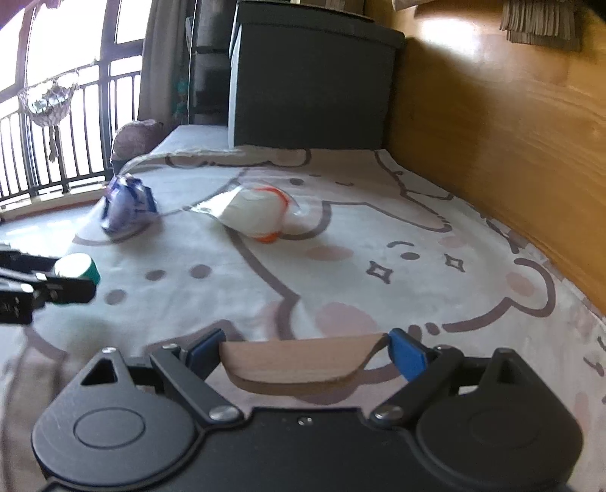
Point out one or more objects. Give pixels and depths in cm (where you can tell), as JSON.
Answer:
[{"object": "teal lid", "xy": [81, 267], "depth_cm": 15.4}, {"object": "balcony railing", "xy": [44, 151]}]

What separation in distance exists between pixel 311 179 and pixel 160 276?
32.4cm

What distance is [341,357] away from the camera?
11.9 cm

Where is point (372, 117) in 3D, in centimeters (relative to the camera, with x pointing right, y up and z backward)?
(14.5, 34.1, -58.2)

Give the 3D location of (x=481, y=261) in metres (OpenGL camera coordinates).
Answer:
(0.209, 0.002, -0.299)

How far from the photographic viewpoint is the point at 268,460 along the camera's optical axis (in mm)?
43

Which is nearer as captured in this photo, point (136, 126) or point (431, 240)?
point (431, 240)

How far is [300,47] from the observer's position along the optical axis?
0.448 m

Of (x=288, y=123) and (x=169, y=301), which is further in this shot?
(x=288, y=123)

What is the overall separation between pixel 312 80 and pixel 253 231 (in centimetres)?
41.2

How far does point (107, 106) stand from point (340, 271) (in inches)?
84.80

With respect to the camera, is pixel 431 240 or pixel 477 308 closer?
pixel 477 308

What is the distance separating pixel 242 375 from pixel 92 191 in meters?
2.232

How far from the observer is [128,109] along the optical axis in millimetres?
1454

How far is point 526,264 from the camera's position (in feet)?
0.953

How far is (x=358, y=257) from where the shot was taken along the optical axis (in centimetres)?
28.6

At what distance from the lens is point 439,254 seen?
12.06 inches

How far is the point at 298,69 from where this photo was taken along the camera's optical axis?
1.569ft
